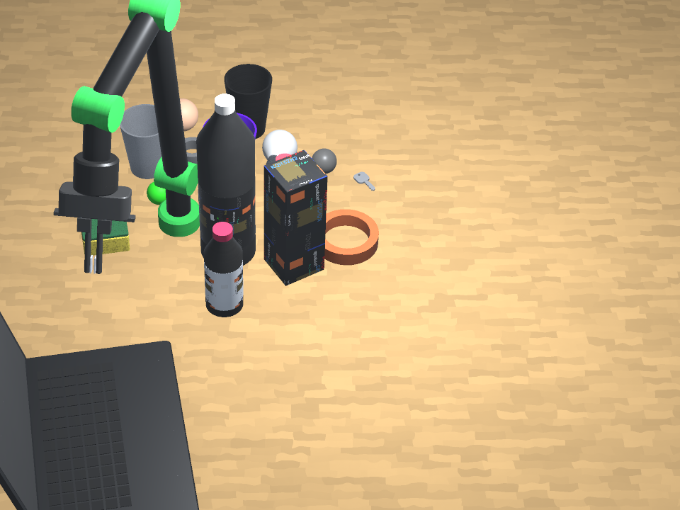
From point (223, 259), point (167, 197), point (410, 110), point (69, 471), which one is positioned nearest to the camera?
point (69, 471)

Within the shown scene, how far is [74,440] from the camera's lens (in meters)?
2.274

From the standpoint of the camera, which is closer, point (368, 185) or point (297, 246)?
point (297, 246)

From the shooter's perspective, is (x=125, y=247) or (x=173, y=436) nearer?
(x=173, y=436)

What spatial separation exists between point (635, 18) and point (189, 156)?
92.7 cm

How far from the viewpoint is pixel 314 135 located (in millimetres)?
2768

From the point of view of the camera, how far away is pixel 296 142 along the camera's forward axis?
2694mm

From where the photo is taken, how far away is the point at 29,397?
91.60 inches

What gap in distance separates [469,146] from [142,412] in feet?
2.607

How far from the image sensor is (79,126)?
276.5 cm

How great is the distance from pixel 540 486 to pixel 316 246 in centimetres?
52.3

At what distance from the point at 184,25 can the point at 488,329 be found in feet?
2.959

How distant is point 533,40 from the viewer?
9.760 feet

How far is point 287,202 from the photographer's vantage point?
93.98 inches

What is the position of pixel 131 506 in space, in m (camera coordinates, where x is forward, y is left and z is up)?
(2.200, 0.287, -0.345)

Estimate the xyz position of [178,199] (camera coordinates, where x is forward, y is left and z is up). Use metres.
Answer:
(2.539, 0.256, 0.088)

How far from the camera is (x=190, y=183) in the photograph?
251.3 centimetres
